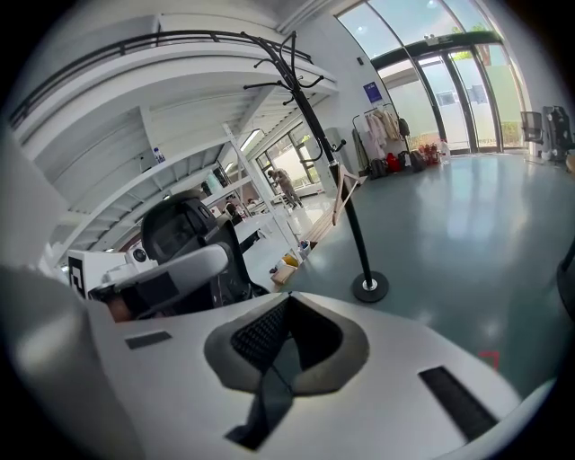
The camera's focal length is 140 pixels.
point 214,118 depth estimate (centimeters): 215
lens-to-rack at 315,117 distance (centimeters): 51
